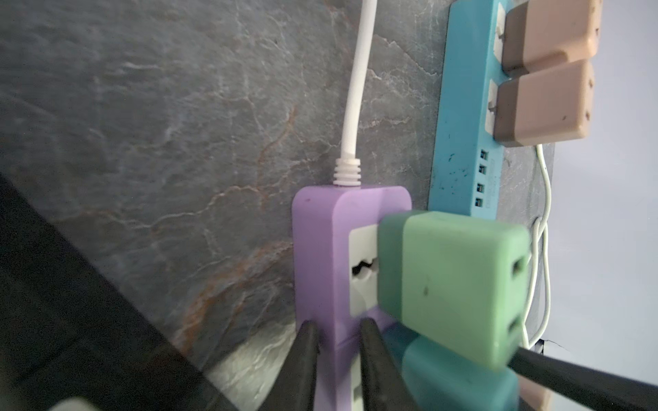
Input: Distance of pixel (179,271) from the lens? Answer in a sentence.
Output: Pixel (179,271) lies at roughly 8.2cm from the camera.
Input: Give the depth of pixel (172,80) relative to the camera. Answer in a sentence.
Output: In camera coordinates, pixel (172,80) has a depth of 7.7cm.
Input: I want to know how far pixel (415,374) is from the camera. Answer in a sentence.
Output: Pixel (415,374) has a depth from the camera of 8.8cm.
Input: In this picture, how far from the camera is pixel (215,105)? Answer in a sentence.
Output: The camera is separated from pixel (215,105) by 8.5cm.
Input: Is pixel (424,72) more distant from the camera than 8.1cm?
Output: Yes.
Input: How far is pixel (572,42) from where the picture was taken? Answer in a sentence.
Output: Pixel (572,42) has a depth from the camera of 13.9cm.
